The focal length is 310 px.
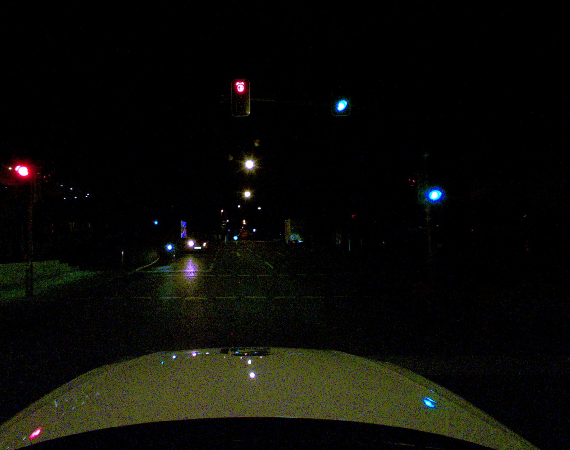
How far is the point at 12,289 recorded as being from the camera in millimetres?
7305

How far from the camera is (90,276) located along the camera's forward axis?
32.2ft

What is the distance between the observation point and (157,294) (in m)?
7.42

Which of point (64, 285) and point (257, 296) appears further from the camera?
point (64, 285)

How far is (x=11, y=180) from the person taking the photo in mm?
7894

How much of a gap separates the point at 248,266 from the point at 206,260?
12.3ft

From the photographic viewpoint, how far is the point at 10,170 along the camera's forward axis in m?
6.98

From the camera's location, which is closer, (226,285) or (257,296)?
(257,296)

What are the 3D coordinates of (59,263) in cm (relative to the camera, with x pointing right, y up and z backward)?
(-824, -139, -1018)

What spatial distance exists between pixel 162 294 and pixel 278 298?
9.82 feet

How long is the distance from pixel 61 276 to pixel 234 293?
6.80m

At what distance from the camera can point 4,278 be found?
24.6 ft

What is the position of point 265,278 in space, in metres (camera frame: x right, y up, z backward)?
(-0.69, -1.79, -10.36)

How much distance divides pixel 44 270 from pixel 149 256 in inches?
218

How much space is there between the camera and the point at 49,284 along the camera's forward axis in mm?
8156

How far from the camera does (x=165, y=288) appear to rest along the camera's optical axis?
8.27 metres

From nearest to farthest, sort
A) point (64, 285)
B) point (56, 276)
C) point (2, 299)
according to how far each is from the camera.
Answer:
point (2, 299), point (64, 285), point (56, 276)

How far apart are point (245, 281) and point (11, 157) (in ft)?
25.5

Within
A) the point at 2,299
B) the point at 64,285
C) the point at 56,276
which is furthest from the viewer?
the point at 56,276

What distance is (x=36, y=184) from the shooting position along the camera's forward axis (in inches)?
276

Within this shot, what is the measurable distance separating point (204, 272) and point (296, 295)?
549 cm

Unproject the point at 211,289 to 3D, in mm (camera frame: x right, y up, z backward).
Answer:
(-2034, -1754, -8261)
